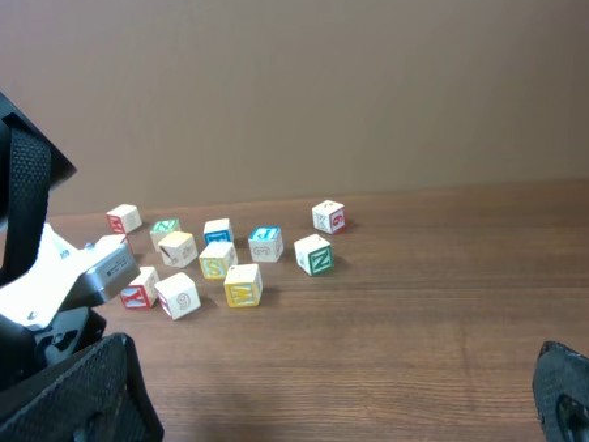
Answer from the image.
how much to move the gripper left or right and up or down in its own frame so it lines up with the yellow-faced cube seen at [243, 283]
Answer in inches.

Left: 3.4in, down: 6.5in.

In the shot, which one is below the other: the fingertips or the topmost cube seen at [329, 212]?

The fingertips.

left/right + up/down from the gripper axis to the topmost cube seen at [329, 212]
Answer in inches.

Left: 0.1in, down: 6.1in.

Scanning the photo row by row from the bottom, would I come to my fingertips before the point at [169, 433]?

No.

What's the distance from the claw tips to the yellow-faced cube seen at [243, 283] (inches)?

~12.8in.

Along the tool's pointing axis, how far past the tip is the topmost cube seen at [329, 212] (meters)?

~0.403m.

